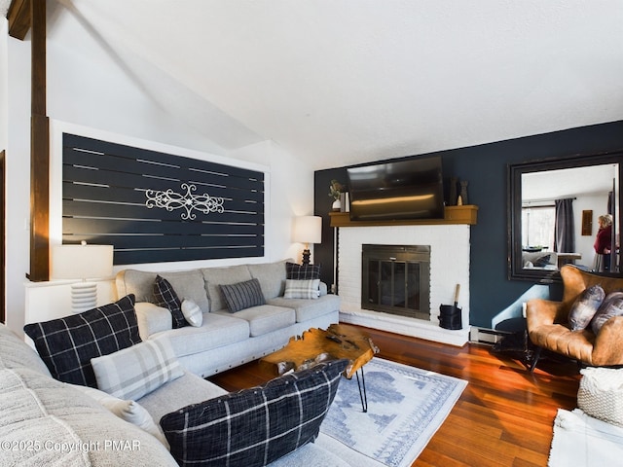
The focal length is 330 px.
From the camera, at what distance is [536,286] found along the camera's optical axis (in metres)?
3.59

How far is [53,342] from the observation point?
142 centimetres

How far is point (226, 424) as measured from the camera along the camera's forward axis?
788 millimetres

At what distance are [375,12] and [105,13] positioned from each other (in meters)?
2.38

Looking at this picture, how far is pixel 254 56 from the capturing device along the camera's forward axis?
9.80ft

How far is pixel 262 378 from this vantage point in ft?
9.52

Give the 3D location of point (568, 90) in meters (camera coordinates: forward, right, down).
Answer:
(2.84, 2.23, -1.24)

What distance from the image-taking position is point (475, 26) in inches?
91.4

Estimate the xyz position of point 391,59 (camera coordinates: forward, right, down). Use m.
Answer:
(2.78, 0.68, -1.48)

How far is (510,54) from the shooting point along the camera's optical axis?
98.7 inches

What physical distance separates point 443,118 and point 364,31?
146 centimetres

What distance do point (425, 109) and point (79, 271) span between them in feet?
11.5

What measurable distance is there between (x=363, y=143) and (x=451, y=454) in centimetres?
351

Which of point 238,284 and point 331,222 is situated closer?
point 238,284

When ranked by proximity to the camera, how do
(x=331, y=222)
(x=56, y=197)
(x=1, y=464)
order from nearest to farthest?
(x=1, y=464) < (x=56, y=197) < (x=331, y=222)

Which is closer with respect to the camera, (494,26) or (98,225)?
(494,26)

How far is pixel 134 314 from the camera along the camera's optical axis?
1.89 metres

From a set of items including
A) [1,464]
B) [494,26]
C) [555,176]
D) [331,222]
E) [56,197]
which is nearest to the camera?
[1,464]

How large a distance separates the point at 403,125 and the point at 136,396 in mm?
3558

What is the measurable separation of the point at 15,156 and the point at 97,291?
1452 millimetres

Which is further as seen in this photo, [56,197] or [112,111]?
[112,111]

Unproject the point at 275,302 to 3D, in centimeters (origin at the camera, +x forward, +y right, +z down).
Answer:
(390, -42, 82)

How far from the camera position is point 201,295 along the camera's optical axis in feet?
11.2
